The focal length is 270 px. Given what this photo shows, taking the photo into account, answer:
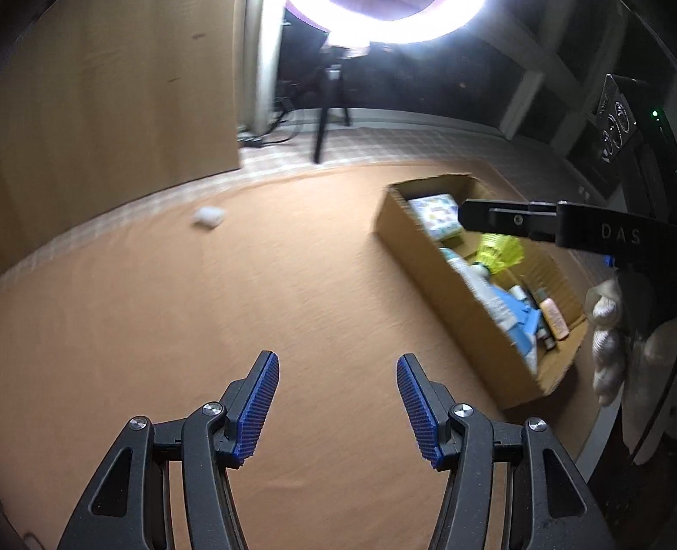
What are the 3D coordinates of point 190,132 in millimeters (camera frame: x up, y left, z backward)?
(185, 190, -269)

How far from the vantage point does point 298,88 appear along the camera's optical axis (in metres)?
0.346

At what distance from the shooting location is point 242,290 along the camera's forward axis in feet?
0.779

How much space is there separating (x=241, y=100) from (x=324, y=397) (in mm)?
442

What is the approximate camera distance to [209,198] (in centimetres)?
30.0

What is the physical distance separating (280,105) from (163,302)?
13.75 inches

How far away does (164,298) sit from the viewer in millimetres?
215

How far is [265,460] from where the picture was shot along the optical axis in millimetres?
157

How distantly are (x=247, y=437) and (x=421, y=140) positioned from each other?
0.614 m

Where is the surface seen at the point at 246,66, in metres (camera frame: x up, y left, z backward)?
(0.336, 0.145, -0.311)

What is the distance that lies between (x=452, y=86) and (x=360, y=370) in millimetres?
743

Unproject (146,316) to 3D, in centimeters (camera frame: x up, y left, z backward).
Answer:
(-3.8, 18.1, -20.1)

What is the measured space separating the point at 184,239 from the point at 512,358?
346mm

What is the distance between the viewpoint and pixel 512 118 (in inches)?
27.37

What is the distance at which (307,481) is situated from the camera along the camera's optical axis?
0.503 feet

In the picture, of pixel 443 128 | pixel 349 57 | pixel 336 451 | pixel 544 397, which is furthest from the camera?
pixel 443 128

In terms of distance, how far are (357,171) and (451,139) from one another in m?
0.372

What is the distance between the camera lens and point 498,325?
19.1 cm

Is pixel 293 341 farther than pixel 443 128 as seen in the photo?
No

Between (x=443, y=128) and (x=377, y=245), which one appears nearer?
(x=377, y=245)

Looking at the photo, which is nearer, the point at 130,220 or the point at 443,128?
the point at 130,220

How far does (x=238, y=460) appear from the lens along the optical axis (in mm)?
57

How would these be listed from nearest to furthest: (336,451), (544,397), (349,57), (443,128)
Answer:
1. (336,451)
2. (544,397)
3. (349,57)
4. (443,128)
